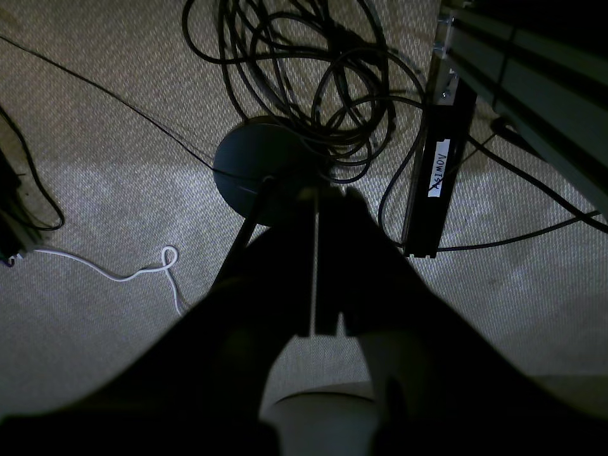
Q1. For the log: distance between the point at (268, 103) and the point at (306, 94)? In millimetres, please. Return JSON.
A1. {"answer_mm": 72}

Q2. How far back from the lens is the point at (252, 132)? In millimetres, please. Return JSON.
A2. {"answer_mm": 655}

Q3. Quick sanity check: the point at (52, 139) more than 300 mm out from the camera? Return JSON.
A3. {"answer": true}

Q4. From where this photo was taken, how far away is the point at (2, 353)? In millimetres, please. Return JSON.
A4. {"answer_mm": 1224}

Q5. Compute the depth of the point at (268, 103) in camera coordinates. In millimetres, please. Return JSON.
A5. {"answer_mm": 629}

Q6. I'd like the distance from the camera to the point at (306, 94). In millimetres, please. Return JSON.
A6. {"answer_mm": 610}

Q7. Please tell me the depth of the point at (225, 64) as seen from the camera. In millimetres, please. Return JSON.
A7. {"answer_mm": 604}

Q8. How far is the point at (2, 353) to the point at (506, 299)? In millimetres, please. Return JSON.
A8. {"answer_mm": 1580}

